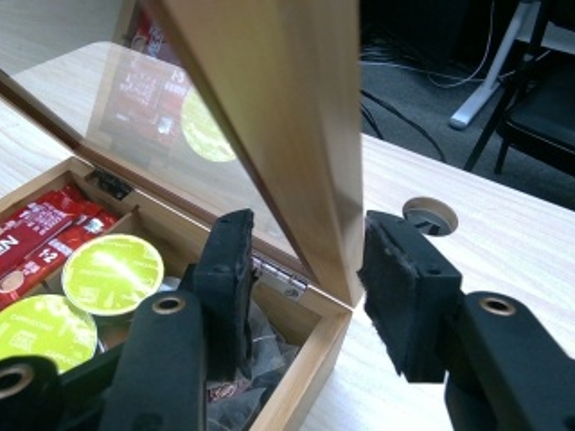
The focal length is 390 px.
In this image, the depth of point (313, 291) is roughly 21.3 centimeters.
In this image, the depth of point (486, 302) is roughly 7.0 centimeters.
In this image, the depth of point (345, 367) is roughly 26.2 centimeters.
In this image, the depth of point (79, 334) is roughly 19.6 centimeters.
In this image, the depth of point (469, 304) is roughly 7.0 centimeters.
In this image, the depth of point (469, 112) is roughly 165.4 centimeters.
